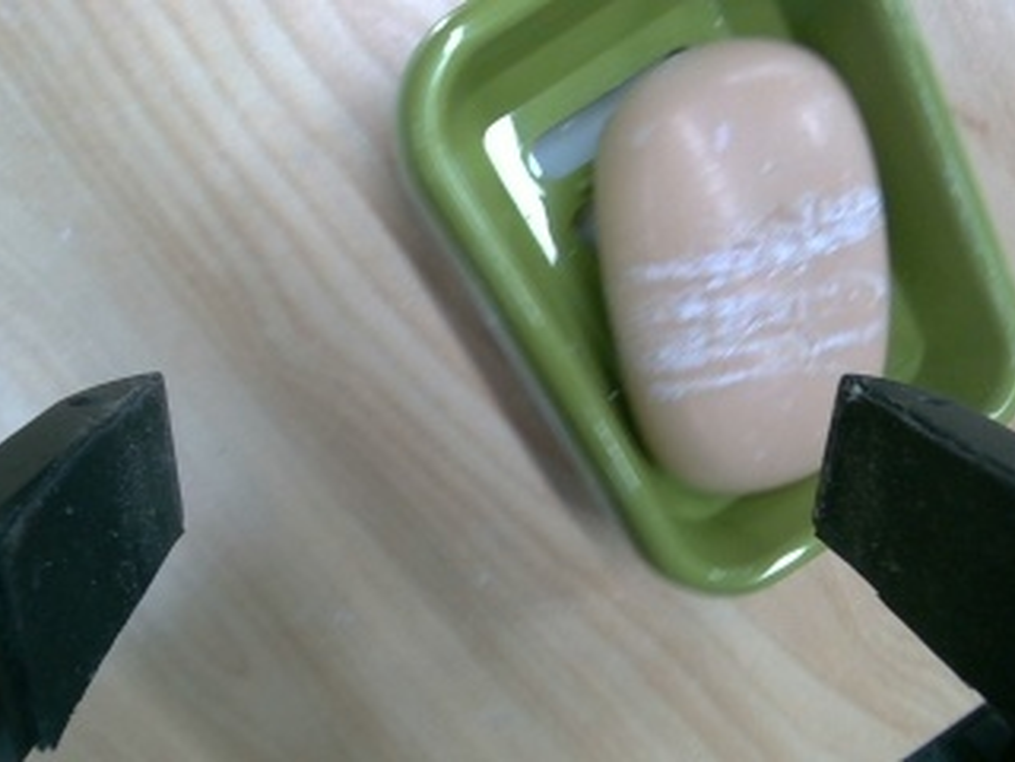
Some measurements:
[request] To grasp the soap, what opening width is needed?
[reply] 5.5 centimetres
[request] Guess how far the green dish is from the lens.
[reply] 13.5 centimetres
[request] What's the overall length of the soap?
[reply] 9.0 centimetres
